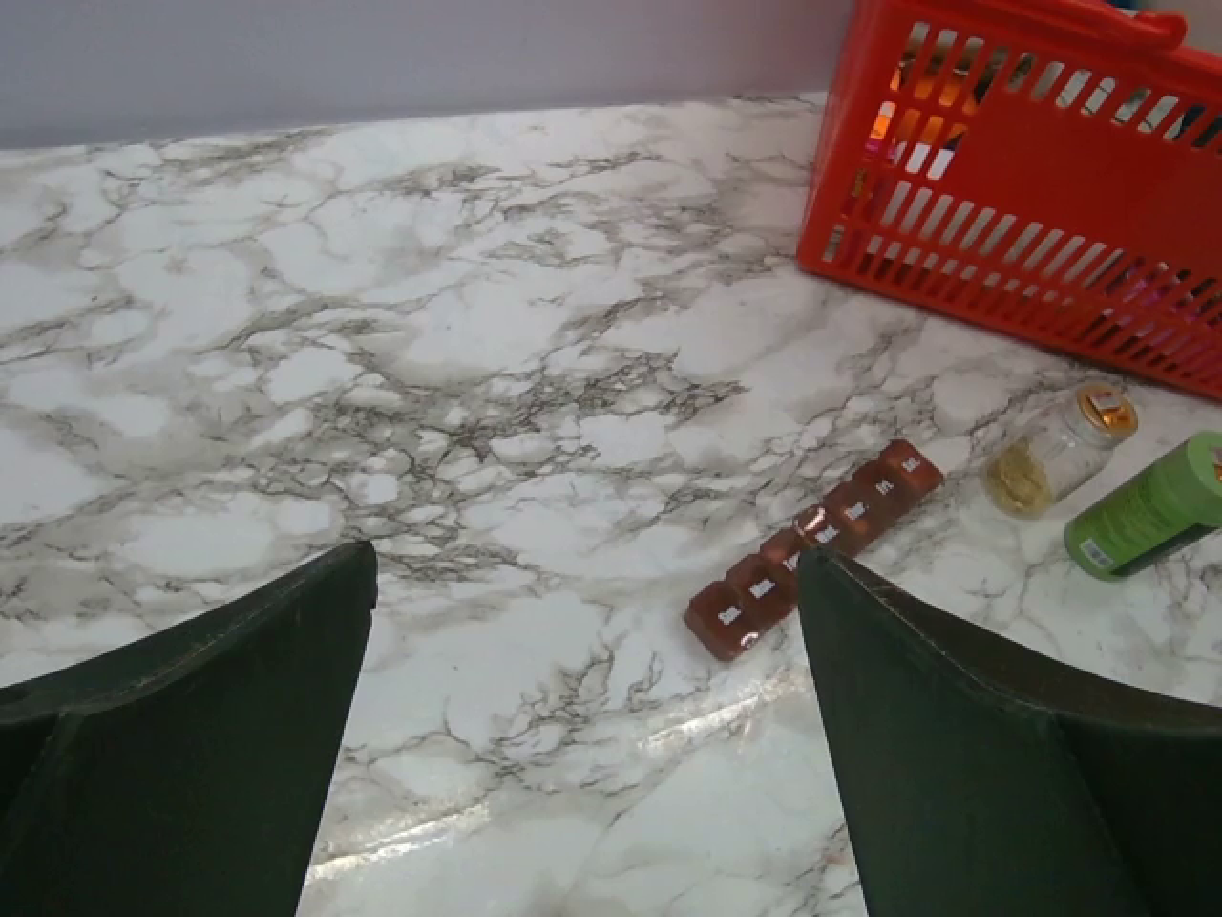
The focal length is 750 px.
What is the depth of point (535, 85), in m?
0.65
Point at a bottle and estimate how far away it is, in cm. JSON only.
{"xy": [1169, 505], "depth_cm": 42.3}
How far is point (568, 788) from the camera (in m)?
0.38
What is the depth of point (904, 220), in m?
0.52
